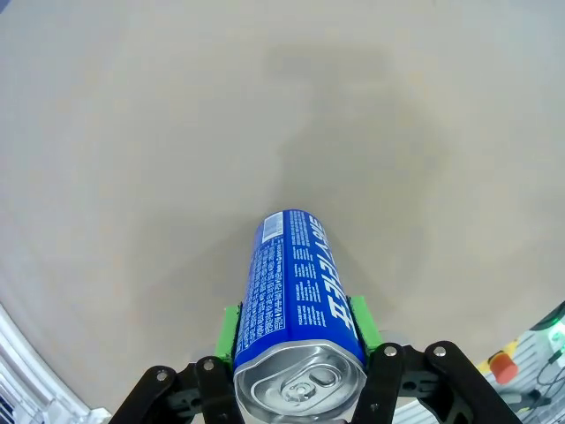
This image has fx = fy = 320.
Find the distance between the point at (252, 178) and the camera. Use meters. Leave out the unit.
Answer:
0.225
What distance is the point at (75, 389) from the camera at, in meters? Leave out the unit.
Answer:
0.313
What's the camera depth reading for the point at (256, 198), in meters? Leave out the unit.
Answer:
0.230
